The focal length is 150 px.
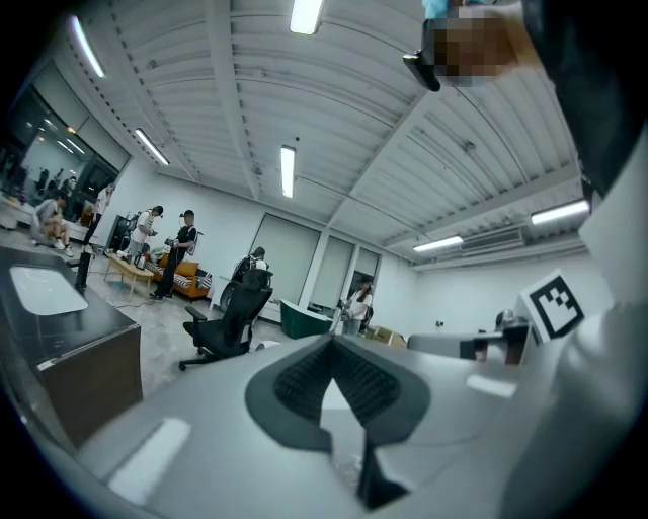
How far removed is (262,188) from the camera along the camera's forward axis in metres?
3.052

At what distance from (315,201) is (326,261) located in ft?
4.902

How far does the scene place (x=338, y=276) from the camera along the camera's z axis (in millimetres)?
3876

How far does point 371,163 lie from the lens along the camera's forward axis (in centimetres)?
160.5

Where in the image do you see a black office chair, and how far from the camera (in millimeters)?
(228, 325), 996 millimeters

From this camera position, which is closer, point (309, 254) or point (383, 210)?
point (383, 210)

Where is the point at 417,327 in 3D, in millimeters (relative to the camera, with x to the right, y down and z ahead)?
(2497, 1879, 3618)

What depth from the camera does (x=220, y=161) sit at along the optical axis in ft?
7.682

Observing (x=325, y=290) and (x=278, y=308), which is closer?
(x=278, y=308)

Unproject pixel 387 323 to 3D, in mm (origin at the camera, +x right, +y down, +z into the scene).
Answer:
(1667, 1772, 3852)

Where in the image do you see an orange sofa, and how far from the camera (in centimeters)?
[187, 279], 243.1 centimeters

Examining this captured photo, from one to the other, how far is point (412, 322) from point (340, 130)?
4.690 m

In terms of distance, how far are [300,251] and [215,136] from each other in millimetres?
2907

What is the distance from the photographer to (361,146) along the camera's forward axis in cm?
154.8

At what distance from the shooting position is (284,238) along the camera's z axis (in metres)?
3.625

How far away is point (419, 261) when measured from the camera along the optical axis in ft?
13.570

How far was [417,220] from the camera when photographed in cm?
264.0

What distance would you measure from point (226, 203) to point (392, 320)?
17.658 feet

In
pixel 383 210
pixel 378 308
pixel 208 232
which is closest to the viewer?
pixel 383 210
